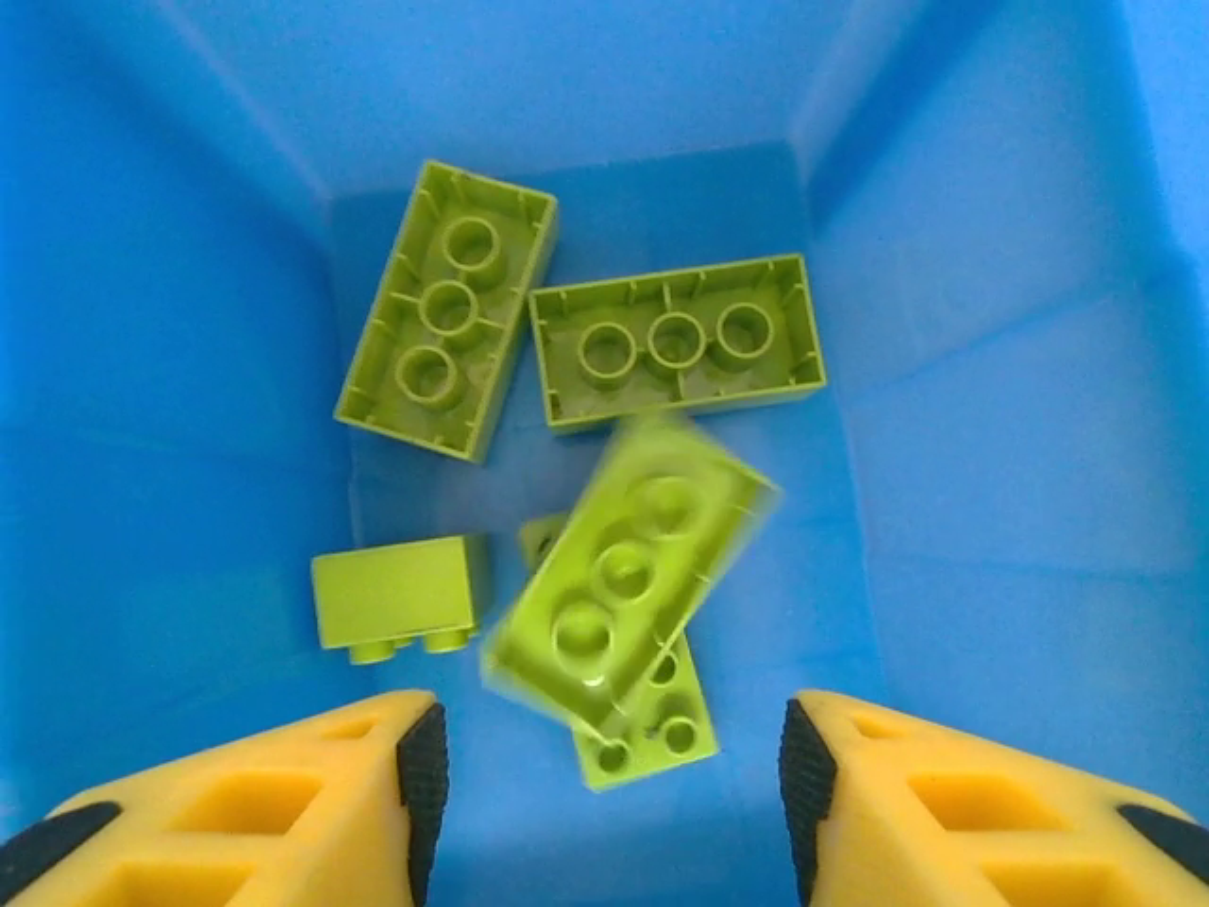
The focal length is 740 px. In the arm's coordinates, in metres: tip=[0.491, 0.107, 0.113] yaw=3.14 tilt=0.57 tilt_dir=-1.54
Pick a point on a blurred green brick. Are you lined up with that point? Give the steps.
Blurred green brick: at (626, 579)
Spot straight below the gripper: (621, 649)
Offset right in the image ≈ 0.001 m
Offset up in the image ≈ 0.015 m
Image right, in the arm's axes = (cos(yaw), sin(yaw)) = (cos(3.14), sin(3.14)) = (-1.000, 0.002)
Image up, in the arm's axes = (-sin(yaw), cos(yaw)) = (-0.002, -1.000)
Move = offset right * image right + offset up * image up = 0.001 * (-1.000, 0.002) + 0.015 * (-0.002, -1.000) = (-0.001, -0.015) m
Goal = tip + move = (0.491, 0.107) + (-0.001, -0.015) = (0.490, 0.092) m
Distance to move = sqrt((-0.001)^2 + (-0.015)^2) = 0.015 m
Lined up (within 0.02 m)? 0.015 < 0.02, so yes
